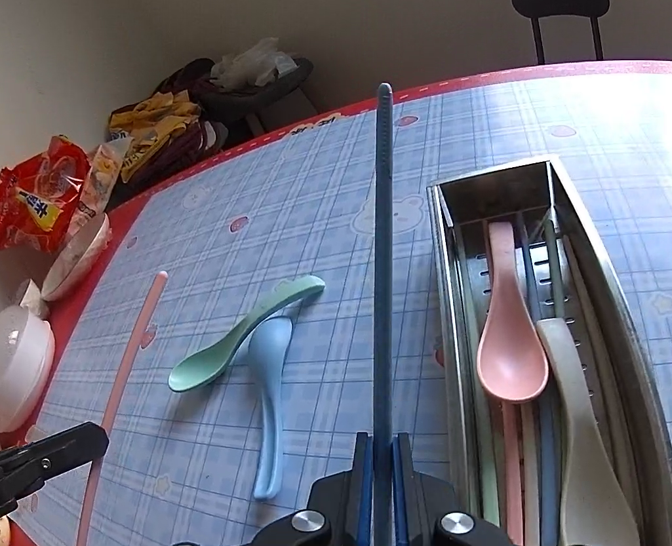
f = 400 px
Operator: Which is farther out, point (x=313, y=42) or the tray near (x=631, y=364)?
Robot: point (x=313, y=42)
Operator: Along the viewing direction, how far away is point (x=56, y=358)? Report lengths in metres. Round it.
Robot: 0.51m
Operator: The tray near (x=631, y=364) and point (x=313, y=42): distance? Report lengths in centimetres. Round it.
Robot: 125cm
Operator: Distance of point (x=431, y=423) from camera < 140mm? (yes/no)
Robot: no
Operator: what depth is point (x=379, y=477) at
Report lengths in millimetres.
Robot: 106mm
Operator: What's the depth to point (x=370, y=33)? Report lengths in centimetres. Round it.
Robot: 106cm
